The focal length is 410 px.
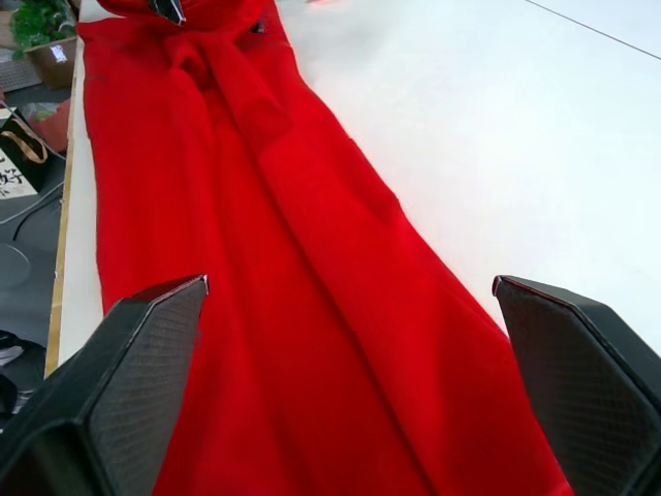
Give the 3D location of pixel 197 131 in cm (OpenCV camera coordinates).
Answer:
(-7.7, -6.5, 23.1)

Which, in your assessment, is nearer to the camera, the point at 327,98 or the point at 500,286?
the point at 500,286

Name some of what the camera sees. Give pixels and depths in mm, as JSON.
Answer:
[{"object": "shirt", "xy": [269, 288], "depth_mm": 164}]

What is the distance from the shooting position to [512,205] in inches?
7.29

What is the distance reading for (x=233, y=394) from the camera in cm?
13.3

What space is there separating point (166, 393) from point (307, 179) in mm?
136

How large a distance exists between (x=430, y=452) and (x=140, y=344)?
8.8cm

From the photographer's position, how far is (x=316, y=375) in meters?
0.14

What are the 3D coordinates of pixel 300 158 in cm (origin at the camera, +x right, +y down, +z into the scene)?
(-1.6, -4.4, 20.5)

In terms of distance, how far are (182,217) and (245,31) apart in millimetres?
185

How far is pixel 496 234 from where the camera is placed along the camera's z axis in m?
0.18

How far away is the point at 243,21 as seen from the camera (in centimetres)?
30.0

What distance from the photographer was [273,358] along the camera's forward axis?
0.14 metres

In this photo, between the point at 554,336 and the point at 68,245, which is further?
the point at 68,245

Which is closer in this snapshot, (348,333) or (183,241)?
(348,333)

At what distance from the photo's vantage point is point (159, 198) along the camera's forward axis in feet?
0.66

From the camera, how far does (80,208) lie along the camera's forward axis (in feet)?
0.71

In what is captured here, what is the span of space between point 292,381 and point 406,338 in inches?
1.61
